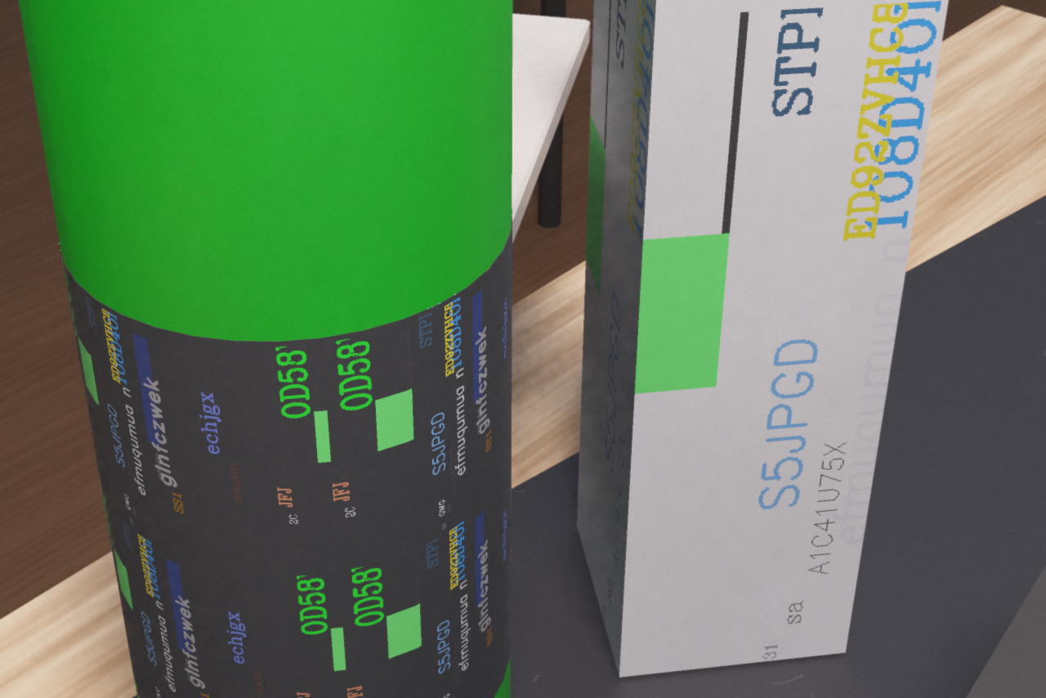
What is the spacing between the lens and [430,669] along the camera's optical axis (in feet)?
1.164

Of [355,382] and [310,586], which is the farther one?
[310,586]

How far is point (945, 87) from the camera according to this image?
0.744m

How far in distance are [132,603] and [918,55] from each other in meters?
0.201

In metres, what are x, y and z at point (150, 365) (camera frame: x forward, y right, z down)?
(0.306, -0.067, 0.003)

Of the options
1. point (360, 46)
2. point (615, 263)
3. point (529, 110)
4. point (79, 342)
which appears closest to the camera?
point (360, 46)

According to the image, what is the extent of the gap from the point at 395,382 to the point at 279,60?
0.068m

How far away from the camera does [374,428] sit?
1.025ft

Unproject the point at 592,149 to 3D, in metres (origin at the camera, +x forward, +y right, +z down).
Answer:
(0.419, 0.017, -0.049)

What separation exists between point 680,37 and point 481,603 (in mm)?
126

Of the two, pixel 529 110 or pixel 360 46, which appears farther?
pixel 529 110

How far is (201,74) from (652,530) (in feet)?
0.627

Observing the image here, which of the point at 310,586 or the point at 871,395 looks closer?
the point at 310,586

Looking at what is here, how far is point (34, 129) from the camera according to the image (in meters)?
2.216

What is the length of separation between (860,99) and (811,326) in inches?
2.26

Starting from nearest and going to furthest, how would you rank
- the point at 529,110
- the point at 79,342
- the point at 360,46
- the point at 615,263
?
the point at 360,46 → the point at 79,342 → the point at 615,263 → the point at 529,110

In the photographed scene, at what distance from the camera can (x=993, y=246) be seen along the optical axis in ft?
2.062

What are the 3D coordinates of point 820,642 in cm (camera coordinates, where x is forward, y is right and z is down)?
(44.8, 7.9, 7.8)

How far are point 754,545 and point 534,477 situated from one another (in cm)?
10.5

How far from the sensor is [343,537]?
32.4cm

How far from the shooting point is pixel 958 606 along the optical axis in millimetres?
468

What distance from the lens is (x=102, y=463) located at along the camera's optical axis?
1.116 ft

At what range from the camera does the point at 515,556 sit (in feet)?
1.586
